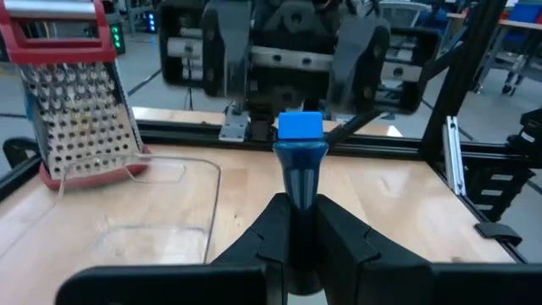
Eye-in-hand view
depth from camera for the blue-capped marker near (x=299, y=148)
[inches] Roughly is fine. Approximately 4 in
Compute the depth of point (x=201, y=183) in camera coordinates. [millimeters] Approximately 462 mm
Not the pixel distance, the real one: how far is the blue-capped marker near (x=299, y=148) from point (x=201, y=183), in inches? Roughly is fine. Approximately 16 in
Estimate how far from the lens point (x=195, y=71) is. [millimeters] Approximately 203 mm
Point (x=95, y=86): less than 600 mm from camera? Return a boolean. True
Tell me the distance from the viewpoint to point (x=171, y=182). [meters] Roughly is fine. Approximately 0.46 m
